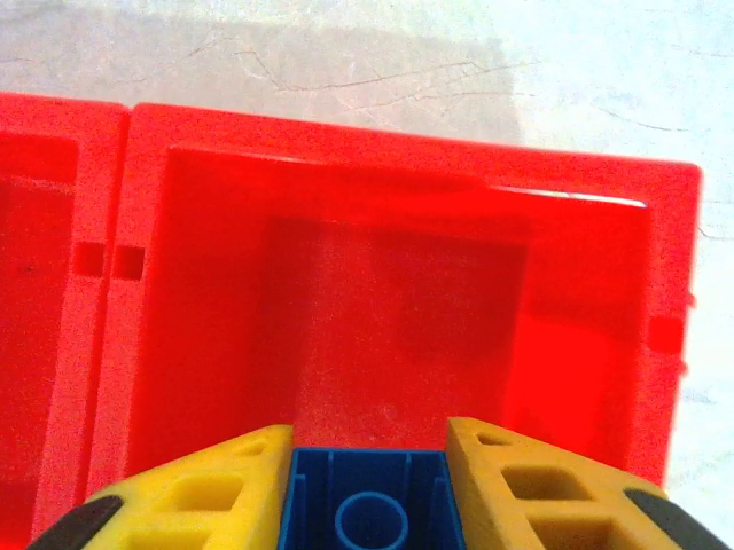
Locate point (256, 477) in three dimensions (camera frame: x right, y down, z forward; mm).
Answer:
(-16, 30, 68)

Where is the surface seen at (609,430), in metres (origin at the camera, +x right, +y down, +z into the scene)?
(0.053, 0.033, 0.096)

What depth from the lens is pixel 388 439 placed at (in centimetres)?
16.7

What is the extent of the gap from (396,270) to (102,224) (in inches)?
3.94

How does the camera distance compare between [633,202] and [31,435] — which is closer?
[633,202]

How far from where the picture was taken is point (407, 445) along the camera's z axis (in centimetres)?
16.6

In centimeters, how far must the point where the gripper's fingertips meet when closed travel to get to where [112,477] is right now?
5.4

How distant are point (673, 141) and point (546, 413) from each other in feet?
0.374

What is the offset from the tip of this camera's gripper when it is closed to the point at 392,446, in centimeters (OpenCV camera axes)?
(1.0, 2.8, 7.4)

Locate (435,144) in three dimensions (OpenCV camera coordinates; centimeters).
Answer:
(1.5, -2.7, 9.3)

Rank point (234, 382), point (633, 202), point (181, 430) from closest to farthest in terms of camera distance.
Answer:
point (633, 202) → point (181, 430) → point (234, 382)

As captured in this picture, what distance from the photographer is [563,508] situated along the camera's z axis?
0.193 feet

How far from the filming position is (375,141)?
9.3cm

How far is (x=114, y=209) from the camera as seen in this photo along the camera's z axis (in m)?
0.095

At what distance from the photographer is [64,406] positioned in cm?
9.6

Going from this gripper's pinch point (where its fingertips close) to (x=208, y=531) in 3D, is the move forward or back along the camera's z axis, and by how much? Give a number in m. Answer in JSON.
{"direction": "back", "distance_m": 0.037}

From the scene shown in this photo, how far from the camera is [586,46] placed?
16.7 cm

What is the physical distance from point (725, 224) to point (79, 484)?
214 millimetres

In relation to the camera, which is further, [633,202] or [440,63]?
[440,63]

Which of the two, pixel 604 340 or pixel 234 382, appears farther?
pixel 234 382

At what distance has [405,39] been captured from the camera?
171 mm

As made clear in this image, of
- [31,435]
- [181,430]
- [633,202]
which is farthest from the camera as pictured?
[31,435]

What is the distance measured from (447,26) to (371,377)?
0.446 ft

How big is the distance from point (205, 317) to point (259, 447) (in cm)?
5.4

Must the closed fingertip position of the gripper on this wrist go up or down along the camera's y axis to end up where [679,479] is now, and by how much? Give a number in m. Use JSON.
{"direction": "down", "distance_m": 0.039}

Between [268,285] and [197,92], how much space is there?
0.268 feet

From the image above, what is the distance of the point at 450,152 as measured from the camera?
0.303ft
